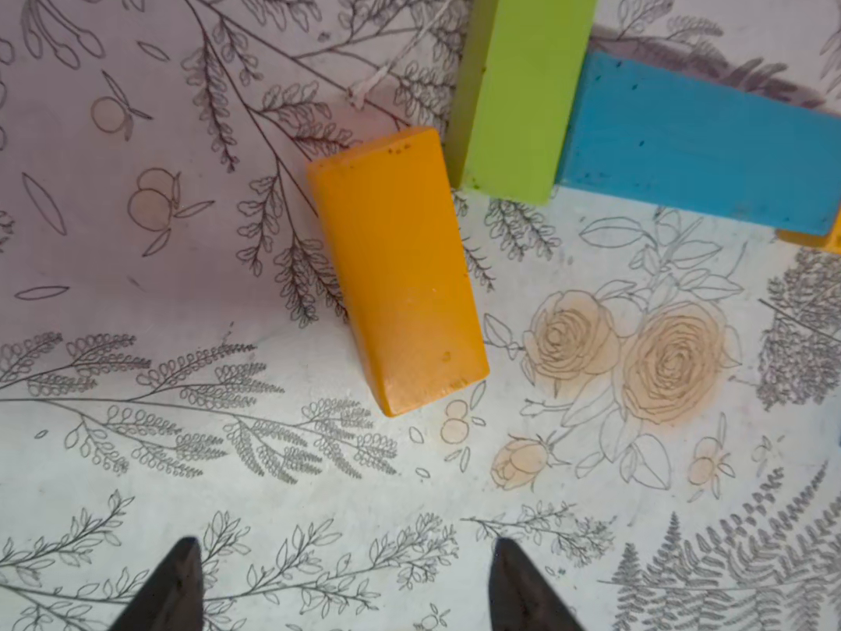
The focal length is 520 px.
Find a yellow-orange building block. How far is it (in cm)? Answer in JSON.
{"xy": [383, 193], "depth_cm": 11.4}
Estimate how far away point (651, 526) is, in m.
0.179
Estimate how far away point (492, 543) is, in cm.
16.3
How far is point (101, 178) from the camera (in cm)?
11.3
